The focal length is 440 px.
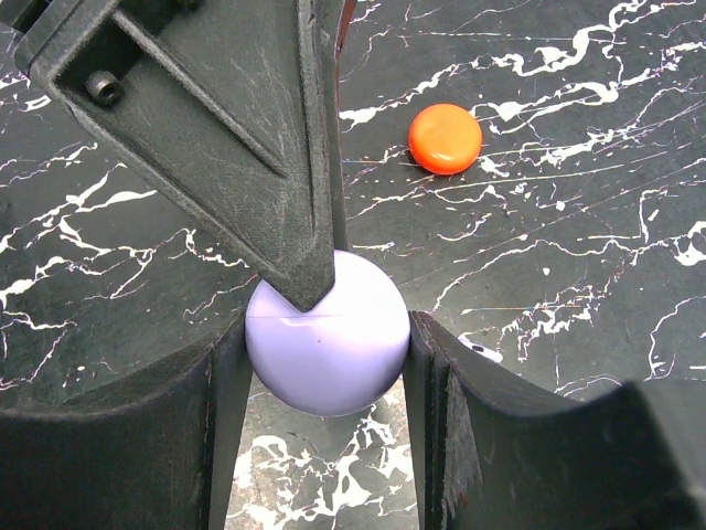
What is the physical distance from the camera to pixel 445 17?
0.34m

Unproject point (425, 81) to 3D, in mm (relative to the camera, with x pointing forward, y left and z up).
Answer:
(322, -53, 140)

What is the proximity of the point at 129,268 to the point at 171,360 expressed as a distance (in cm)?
21.7

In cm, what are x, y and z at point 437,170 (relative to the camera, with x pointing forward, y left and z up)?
(29.1, -5.6, 6.6)

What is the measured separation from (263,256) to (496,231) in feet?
0.71

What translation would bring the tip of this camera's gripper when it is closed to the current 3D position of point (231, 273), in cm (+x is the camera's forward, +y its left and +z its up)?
(13.5, 7.2, 1.4)

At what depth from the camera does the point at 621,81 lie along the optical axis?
0.32 metres

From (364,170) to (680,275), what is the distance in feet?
0.73

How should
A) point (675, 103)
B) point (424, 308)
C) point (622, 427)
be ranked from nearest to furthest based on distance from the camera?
1. point (622, 427)
2. point (424, 308)
3. point (675, 103)

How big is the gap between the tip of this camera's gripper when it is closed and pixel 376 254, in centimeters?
14.3

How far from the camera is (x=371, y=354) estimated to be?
0.12 meters

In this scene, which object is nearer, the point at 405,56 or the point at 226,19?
the point at 226,19

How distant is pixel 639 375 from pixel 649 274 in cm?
6.8

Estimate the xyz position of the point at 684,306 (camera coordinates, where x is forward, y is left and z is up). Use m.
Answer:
(0.282, -0.217, -0.024)

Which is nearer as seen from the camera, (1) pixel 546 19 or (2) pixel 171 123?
(2) pixel 171 123

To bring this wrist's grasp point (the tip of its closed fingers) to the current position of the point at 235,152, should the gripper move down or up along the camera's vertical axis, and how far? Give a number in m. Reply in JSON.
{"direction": "up", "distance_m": 0.046}

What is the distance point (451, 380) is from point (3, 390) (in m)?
0.30

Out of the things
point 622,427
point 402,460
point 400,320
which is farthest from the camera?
point 402,460

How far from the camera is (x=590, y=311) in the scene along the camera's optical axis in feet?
0.92

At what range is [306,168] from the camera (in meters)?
0.11

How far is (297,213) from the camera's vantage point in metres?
0.11

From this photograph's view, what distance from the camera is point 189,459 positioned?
0.276ft

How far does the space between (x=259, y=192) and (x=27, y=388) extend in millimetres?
254

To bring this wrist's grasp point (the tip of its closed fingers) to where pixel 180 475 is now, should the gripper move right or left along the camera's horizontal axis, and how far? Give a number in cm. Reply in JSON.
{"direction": "left", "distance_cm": 2.4}

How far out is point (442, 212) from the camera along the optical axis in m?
0.30

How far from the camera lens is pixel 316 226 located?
112 mm

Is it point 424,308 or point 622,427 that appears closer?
point 622,427
